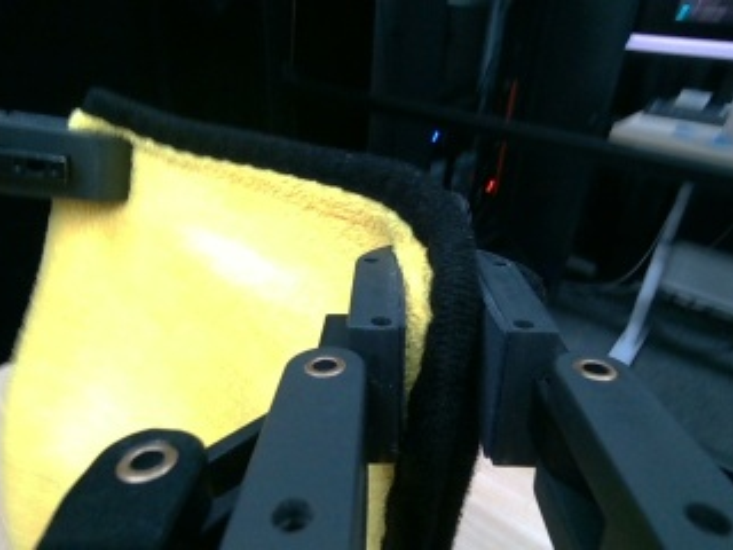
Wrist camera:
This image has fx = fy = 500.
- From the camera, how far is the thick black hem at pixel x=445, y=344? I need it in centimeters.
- 8.4 centimeters
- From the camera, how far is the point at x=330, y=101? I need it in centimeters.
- 132.7 centimeters
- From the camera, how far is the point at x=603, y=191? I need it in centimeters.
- 176.5 centimeters
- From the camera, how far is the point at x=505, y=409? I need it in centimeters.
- 7.5 centimeters
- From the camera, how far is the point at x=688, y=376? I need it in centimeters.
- 141.3 centimeters
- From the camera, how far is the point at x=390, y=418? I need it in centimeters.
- 7.7 centimeters
